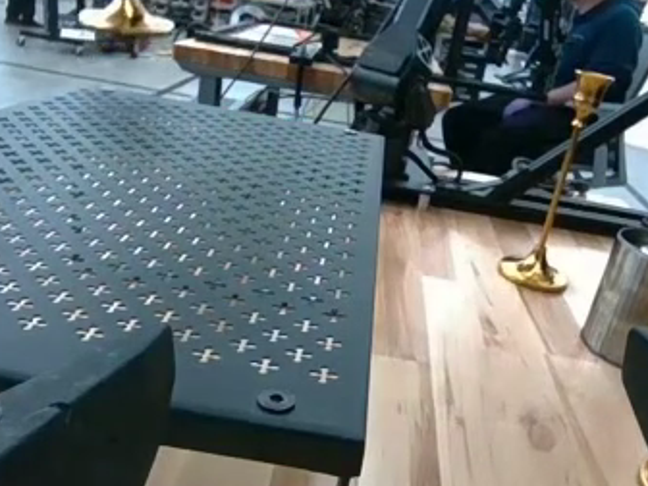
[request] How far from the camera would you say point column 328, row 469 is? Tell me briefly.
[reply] Point column 328, row 469 sits 146 millimeters from the camera.
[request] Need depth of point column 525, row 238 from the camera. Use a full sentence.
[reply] The estimated depth of point column 525, row 238 from the camera is 704 millimeters.
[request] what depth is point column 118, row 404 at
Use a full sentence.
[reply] The z-distance from the camera to point column 118, row 404 is 86 millimeters.
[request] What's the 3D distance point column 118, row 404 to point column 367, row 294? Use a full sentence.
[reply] Point column 118, row 404 and point column 367, row 294 are 134 millimeters apart.
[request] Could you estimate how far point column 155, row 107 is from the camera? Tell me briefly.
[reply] The depth at point column 155, row 107 is 412 millimeters.
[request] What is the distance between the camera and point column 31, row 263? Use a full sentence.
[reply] Seen from the camera, point column 31, row 263 lies at a depth of 201 millimeters.
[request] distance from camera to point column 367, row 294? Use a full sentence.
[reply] The distance between the camera and point column 367, row 294 comes out to 213 millimeters.
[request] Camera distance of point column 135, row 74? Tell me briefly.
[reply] The depth of point column 135, row 74 is 3702 millimeters.
